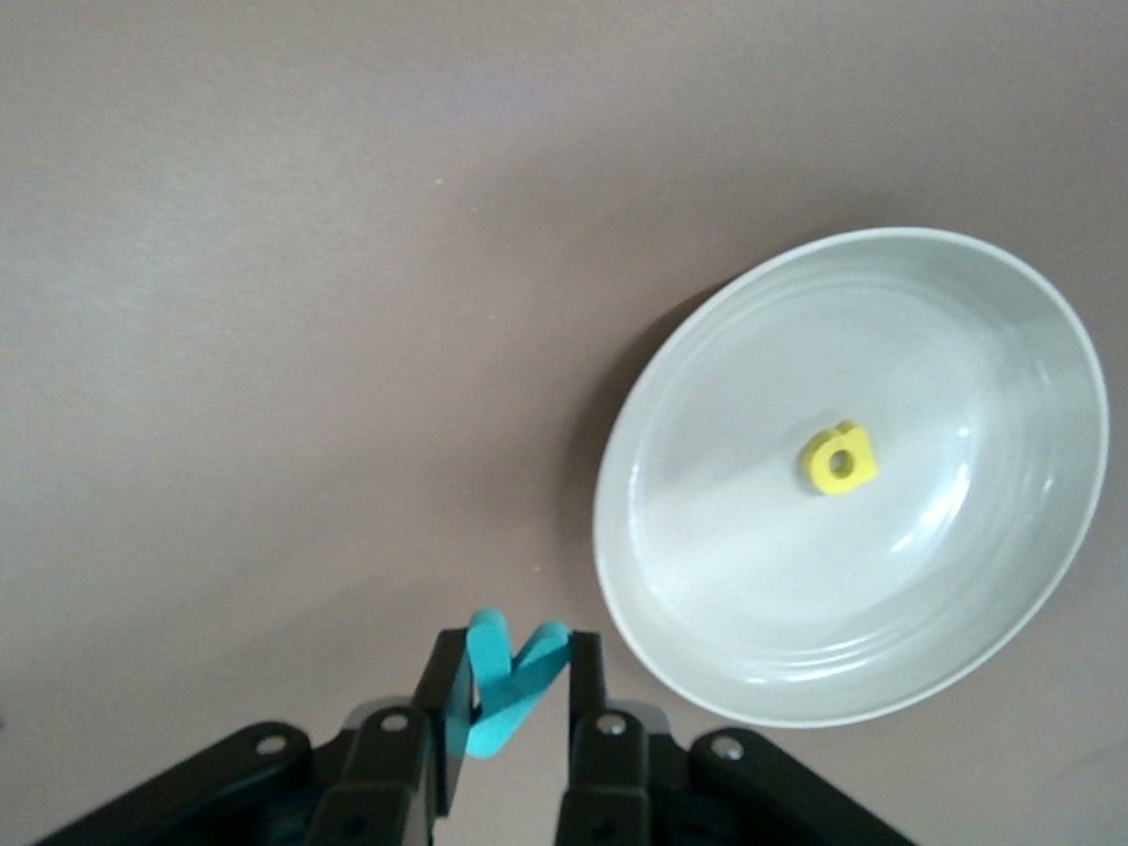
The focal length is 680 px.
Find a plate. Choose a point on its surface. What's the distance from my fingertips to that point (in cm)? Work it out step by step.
Where the fingertips would meet: at (523, 674), depth ≈ 16.4 cm
Plate: at (788, 603), depth ≈ 28.5 cm
Forward = object depth - fingertip depth = 28.5 - 16.4 = 12.1 cm
Right of the fingertips ≈ 10.3 cm
Down from the fingertips ≈ 1.5 cm
Straight-line distance = sqrt(forward^2 + right^2 + down^2) = sqrt(12.1^2 + 10.3^2 + 1.5^2) = 16.0 cm
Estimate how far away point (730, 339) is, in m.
0.241
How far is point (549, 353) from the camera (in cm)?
24.6
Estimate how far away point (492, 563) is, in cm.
27.0
